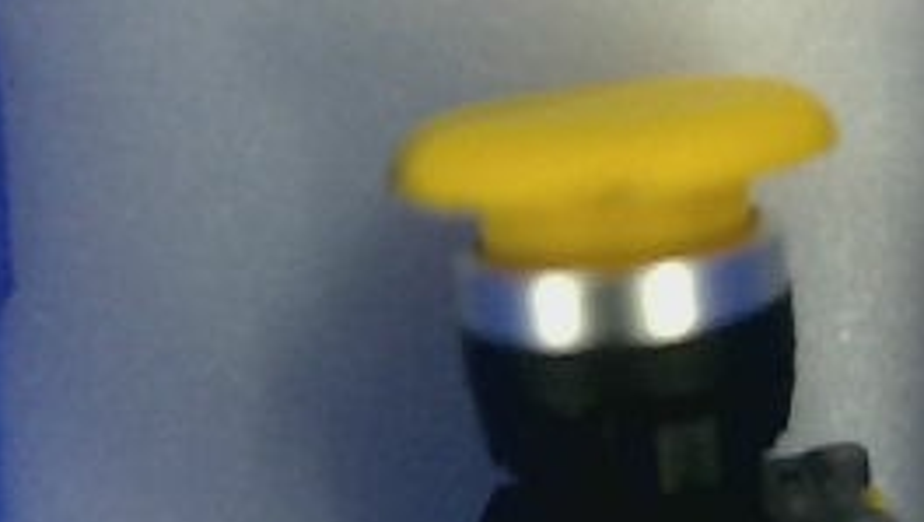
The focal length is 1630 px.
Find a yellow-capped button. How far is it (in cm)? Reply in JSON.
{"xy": [628, 169], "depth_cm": 13.5}
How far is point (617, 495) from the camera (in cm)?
13.9
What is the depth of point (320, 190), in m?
0.175
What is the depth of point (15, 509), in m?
0.183
